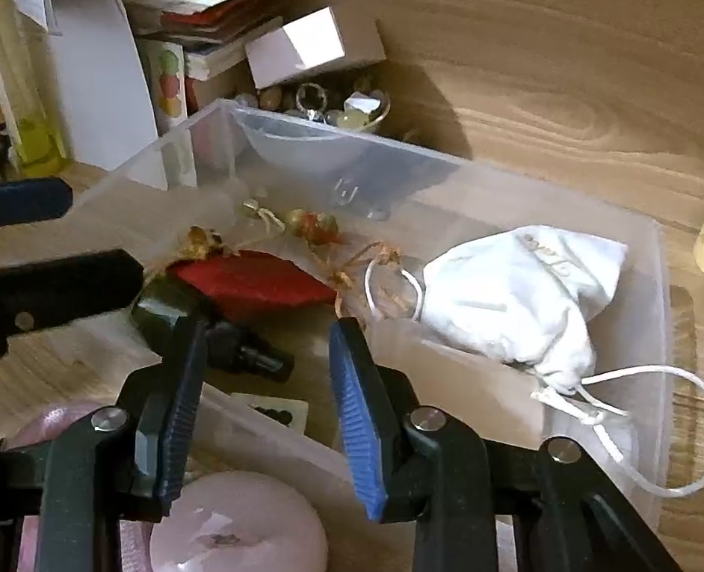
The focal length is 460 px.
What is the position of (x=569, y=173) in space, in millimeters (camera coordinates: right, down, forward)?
(168, -77, 314)

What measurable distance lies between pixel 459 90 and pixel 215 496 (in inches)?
11.74

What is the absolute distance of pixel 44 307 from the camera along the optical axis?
96 mm

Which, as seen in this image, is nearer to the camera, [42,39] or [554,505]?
[554,505]

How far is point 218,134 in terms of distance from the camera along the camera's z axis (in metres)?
0.256

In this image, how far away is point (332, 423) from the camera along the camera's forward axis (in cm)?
20.1

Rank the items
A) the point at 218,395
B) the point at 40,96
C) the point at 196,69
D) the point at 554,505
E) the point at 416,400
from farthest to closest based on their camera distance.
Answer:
the point at 40,96, the point at 196,69, the point at 218,395, the point at 416,400, the point at 554,505

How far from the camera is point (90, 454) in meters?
0.063

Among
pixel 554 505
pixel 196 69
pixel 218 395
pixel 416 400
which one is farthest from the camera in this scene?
pixel 196 69

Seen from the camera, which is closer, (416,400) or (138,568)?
(416,400)

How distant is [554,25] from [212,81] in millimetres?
235

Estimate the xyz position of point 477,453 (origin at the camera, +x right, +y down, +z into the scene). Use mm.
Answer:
(23, 29, 75)

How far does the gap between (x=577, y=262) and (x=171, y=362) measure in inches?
6.60

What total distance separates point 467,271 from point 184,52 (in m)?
0.220

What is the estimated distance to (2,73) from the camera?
0.250 meters

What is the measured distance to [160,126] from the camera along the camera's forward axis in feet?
0.957

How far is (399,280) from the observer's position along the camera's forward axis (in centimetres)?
25.8

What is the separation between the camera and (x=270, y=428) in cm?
12.2

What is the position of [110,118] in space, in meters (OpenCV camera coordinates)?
(-0.178, -0.123, 0.293)

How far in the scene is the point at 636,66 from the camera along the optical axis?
0.792ft

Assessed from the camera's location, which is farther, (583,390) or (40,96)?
(40,96)

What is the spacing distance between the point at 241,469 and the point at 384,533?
66 millimetres

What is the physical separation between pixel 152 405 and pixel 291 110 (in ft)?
0.791
